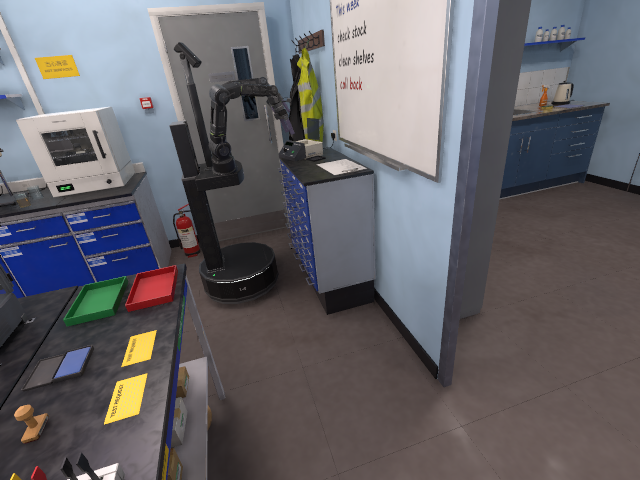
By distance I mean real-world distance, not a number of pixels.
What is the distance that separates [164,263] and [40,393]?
2261mm

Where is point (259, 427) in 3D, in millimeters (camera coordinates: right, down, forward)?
(-292, 906, 1604)

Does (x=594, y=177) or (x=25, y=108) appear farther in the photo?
(x=594, y=177)

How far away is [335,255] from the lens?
2.099 meters

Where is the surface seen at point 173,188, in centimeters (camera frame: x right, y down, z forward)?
(-143.1, -50.3, 324.5)

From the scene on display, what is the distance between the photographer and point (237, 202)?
3.380 meters

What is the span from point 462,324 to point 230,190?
2.395 meters

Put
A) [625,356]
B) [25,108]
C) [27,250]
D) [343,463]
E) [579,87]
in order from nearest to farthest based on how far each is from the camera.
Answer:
[343,463], [625,356], [27,250], [25,108], [579,87]

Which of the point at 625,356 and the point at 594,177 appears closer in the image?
the point at 625,356

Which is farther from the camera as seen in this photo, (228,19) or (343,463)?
(228,19)

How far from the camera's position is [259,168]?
330.3cm

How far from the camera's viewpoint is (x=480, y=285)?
205.8cm

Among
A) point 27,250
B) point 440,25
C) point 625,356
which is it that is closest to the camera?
point 440,25

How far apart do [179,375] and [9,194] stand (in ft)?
8.576

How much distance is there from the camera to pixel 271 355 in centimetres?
201.1

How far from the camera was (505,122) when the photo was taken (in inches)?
63.89

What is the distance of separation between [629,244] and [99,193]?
4.268m

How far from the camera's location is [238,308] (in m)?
2.454

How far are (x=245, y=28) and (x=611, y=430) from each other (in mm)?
3489

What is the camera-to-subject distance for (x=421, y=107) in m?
1.360

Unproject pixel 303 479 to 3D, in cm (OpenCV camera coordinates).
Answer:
(-6.9, 99.6, 138.1)

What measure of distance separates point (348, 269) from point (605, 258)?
207.9 cm

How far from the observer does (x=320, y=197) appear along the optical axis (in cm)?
190.5
